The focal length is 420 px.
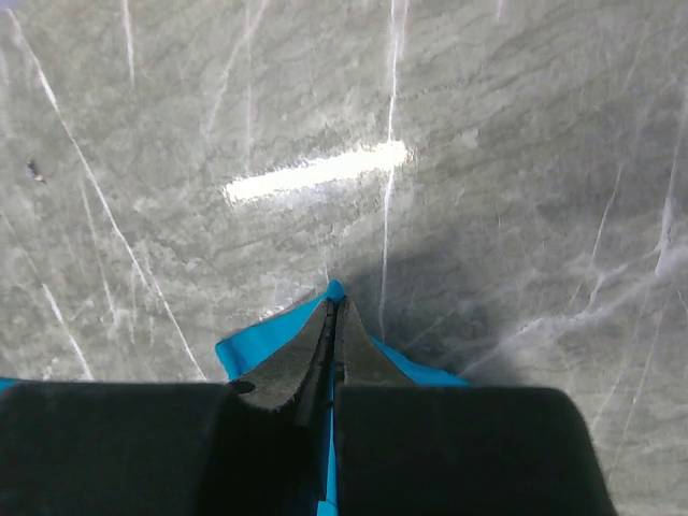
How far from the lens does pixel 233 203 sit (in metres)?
0.23

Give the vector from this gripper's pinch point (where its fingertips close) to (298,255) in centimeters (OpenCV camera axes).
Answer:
(-2.4, -1.9, 8.0)

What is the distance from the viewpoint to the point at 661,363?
185 millimetres

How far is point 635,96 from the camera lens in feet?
0.52

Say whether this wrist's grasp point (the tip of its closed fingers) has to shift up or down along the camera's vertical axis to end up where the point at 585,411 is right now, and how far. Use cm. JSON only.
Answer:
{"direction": "down", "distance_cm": 5.7}

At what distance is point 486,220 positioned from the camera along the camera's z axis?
0.627 ft

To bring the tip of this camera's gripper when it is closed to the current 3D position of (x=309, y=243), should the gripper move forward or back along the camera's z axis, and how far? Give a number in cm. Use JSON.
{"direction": "forward", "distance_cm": 7.6}

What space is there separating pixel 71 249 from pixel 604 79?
0.32 m

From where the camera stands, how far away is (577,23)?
6.21 inches

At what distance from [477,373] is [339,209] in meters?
0.11

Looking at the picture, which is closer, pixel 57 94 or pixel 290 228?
pixel 290 228

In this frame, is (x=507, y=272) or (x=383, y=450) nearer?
(x=383, y=450)

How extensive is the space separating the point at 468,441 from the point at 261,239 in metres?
0.21

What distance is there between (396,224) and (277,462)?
16.0 centimetres

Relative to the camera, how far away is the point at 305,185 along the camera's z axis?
21.5 cm

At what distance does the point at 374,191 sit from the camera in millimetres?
204

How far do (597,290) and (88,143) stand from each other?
28.9 centimetres

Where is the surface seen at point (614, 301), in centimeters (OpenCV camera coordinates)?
(11.5, 2.0, 18.4)

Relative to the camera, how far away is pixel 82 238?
0.28 meters

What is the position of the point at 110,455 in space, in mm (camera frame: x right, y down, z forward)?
(-18, 15, 30)

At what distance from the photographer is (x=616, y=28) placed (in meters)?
0.15

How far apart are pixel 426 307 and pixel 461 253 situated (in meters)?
0.03

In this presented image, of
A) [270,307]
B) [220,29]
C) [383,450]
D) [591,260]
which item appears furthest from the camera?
[270,307]

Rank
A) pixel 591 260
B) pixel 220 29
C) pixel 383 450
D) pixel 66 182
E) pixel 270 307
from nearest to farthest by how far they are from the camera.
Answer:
pixel 383 450 → pixel 591 260 → pixel 220 29 → pixel 270 307 → pixel 66 182

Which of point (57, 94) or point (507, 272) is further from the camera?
point (57, 94)

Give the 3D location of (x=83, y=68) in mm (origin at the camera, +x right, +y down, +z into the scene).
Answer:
(-154, -107, 238)

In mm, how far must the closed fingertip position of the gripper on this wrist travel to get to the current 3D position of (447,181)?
83
